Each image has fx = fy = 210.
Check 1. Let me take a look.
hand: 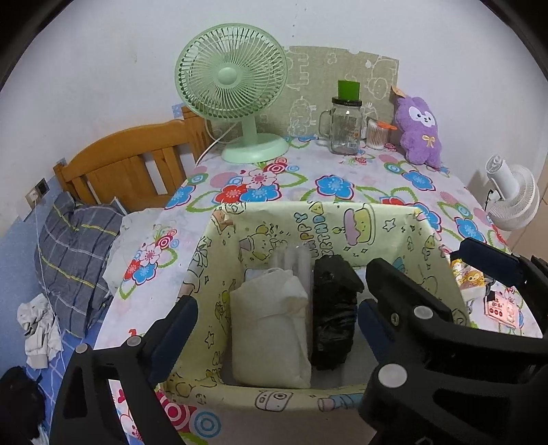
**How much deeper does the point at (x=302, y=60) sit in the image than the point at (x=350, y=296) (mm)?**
By about 229 millimeters.

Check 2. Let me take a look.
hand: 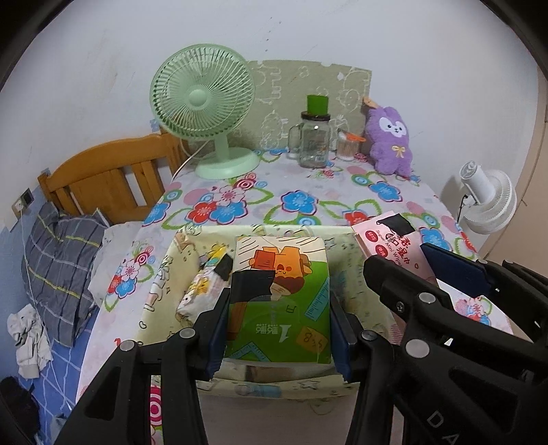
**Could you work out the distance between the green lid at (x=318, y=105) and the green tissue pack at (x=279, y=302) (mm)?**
That's roughly 466 millimeters.

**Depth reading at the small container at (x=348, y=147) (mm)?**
Its depth is about 523 millimeters.

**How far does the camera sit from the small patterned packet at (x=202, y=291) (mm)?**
The depth is 173 millimeters.

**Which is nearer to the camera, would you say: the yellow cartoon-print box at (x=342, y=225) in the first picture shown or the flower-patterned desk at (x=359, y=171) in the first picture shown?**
Should be the yellow cartoon-print box.

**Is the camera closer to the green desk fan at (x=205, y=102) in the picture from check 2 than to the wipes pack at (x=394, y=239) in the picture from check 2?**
No.

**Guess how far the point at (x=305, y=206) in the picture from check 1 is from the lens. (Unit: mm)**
177 millimeters from the camera.

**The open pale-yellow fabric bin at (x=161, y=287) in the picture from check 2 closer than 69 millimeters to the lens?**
No.

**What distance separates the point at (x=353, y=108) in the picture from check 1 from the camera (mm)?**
That's 385 millimeters.

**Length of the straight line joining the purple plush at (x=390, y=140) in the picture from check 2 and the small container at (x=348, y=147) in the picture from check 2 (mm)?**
About 125 millimeters, straight-line.

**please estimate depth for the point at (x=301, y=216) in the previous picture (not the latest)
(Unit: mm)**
Somewhere near 181 millimeters.

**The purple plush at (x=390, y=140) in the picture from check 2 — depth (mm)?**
The depth is 460 millimeters.

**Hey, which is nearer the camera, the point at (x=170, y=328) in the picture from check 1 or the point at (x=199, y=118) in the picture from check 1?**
The closer one is the point at (x=170, y=328) in the picture from check 1.

